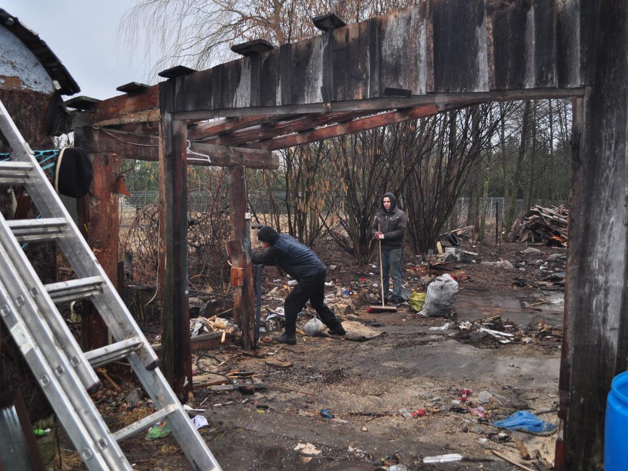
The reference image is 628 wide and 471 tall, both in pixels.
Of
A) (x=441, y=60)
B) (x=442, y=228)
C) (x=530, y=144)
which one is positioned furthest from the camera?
(x=530, y=144)

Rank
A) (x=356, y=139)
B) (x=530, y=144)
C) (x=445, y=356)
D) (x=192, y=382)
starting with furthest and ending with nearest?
(x=530, y=144) > (x=356, y=139) > (x=445, y=356) > (x=192, y=382)

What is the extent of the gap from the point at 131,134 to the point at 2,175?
331cm

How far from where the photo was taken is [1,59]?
11.4ft

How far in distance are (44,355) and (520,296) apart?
401 inches

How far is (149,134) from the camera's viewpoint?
6.34 metres

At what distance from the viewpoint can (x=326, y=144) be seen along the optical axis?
41.8 ft

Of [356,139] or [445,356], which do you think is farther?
[356,139]

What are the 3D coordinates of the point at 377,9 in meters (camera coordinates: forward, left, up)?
(11.80, -1.44, 5.13)

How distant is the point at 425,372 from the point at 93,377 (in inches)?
188

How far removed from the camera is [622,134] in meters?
3.25

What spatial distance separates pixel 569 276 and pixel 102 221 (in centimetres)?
450

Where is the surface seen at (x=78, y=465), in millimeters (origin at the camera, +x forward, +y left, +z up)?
(3959, 1797, -1760)

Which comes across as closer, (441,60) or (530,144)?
(441,60)

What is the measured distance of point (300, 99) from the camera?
179 inches

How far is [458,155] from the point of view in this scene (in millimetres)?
14954

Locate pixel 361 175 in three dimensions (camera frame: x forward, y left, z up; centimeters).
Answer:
(1384, -125, 160)

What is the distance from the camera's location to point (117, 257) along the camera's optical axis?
18.9 ft

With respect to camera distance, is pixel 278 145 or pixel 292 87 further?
pixel 278 145

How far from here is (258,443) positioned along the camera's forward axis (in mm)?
4390

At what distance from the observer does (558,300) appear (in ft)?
33.7

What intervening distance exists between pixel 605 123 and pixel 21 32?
3.95 meters

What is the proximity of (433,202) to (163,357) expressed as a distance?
1127cm
